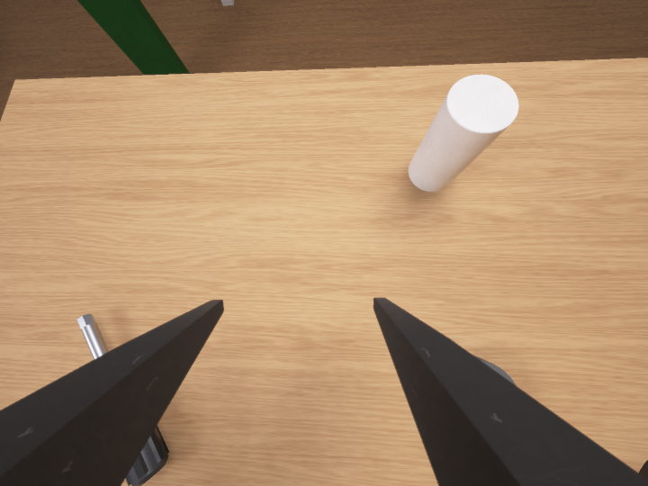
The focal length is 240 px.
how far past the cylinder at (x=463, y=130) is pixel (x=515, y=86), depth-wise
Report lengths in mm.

93 mm

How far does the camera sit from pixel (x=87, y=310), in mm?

213 mm

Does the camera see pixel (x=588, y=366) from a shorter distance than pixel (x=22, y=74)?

yes

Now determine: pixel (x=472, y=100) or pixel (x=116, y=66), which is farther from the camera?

pixel (x=116, y=66)

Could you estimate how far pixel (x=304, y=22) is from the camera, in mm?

1420 mm

